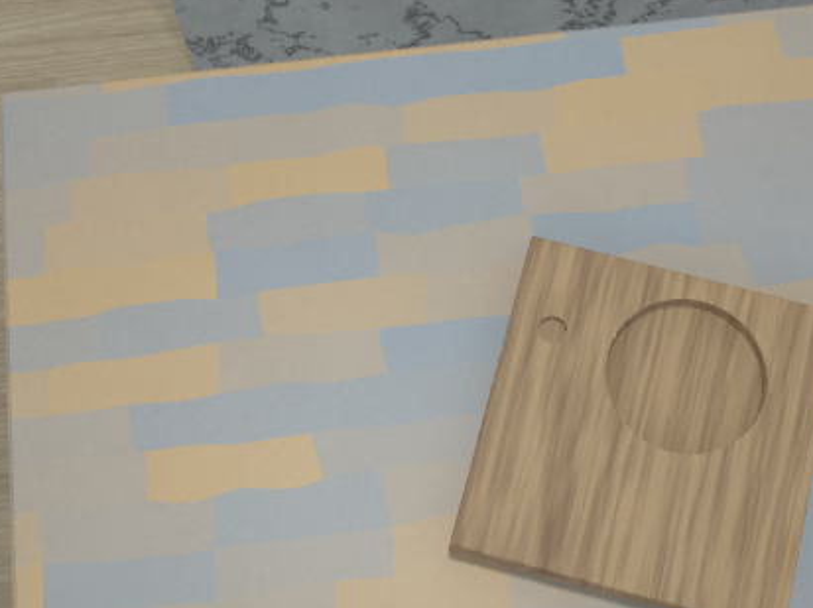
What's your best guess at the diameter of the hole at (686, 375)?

approximately 2.1 inches

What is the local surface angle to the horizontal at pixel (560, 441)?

approximately 0 degrees

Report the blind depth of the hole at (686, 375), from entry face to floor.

approximately 0.3 inches

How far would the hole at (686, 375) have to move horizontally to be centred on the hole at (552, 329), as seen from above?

approximately 1.8 inches

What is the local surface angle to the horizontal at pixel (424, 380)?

approximately 0 degrees

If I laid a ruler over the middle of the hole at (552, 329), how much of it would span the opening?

approximately 0.4 inches

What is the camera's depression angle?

approximately 71 degrees

